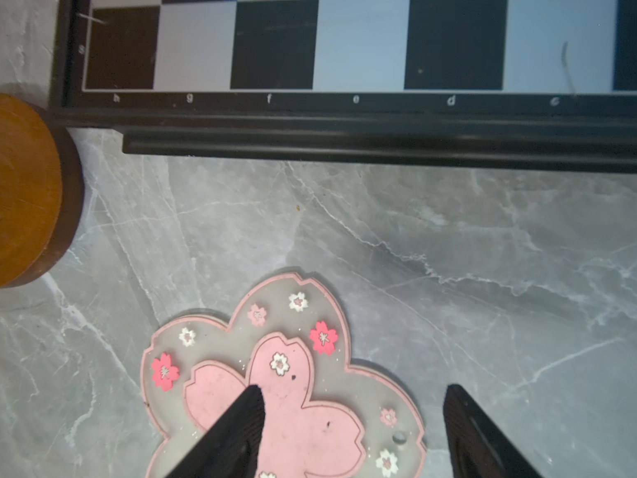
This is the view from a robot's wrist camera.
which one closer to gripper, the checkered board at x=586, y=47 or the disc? The jaws are nearer to one of the checkered board and the disc, namely the checkered board.
